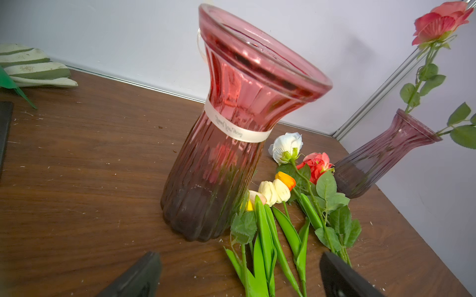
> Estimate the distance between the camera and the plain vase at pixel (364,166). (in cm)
41.5 centimetres
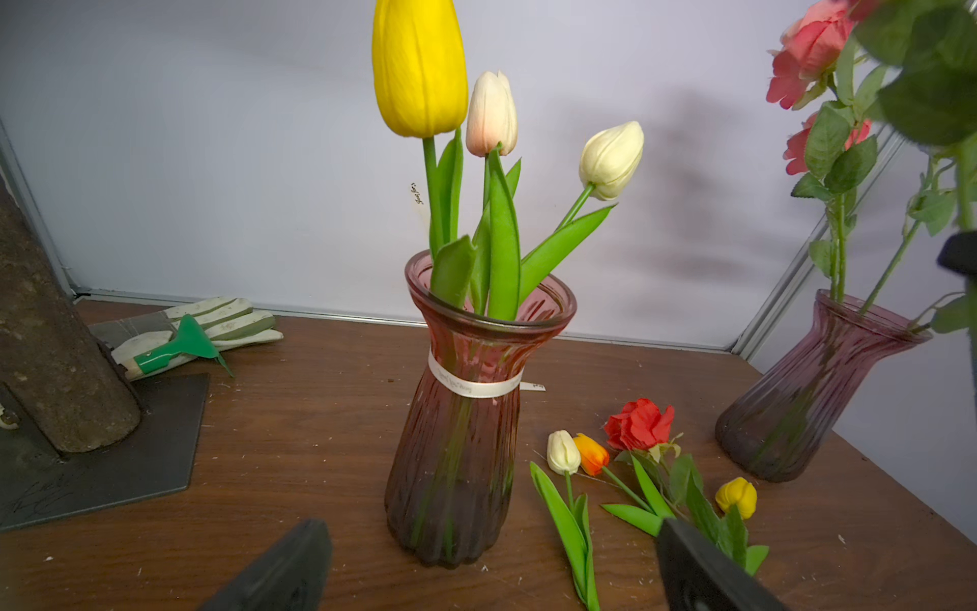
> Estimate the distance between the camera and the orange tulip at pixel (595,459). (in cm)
37.6 centimetres
